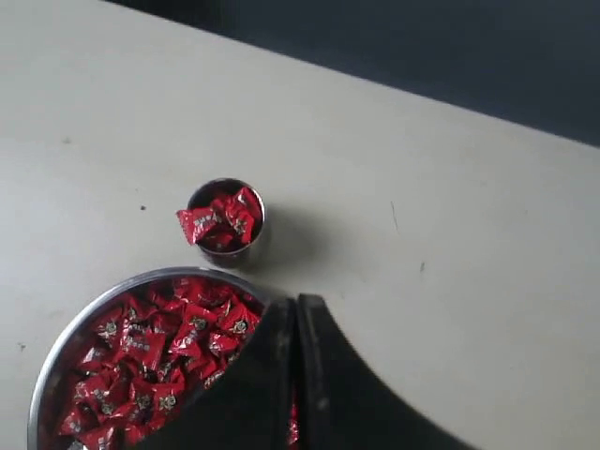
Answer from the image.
- Is pixel column 279, row 409 at less than 5 cm from the camera? Return a boolean.
- False
- How far is pixel column 563, row 169 from where the picture was taken?
- Roughly 48.1 cm
- For this photo, is pixel column 262, row 180 or pixel column 183, row 217 closer to the camera?
- Pixel column 183, row 217
- How far off is pixel column 168, row 318 from whoever took this picture?
- Roughly 41.3 cm
- Guess how far pixel column 513, row 155 is from the lens.
- Roughly 48.4 cm
- Please compute the straight-line distance between pixel column 279, row 409 and pixel column 90, row 273.
- Roughly 42.4 cm
